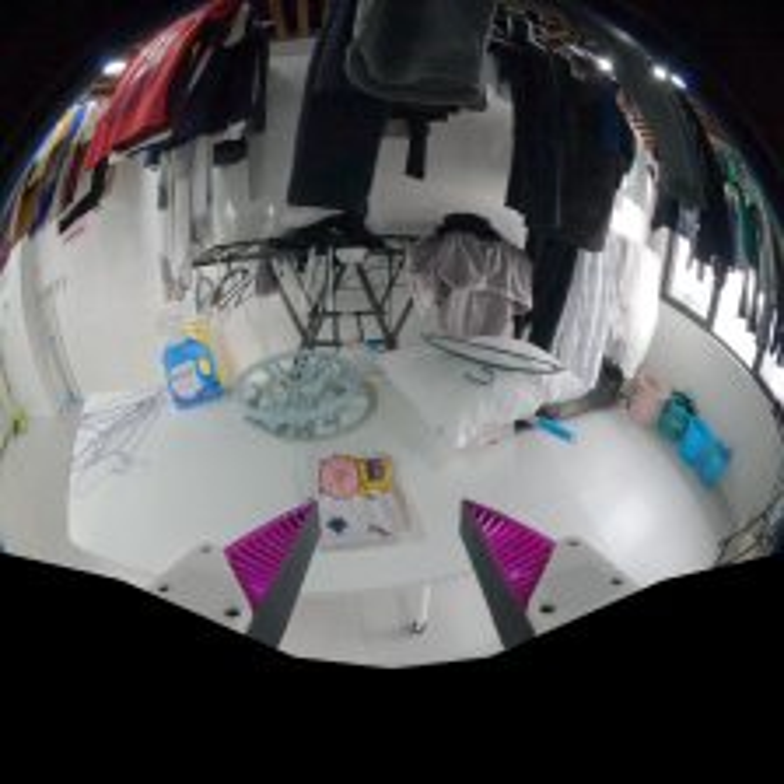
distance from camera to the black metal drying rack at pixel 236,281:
1.165 meters.
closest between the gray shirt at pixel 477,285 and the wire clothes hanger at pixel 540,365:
The wire clothes hanger.
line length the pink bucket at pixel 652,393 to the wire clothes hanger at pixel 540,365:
2.186 meters.
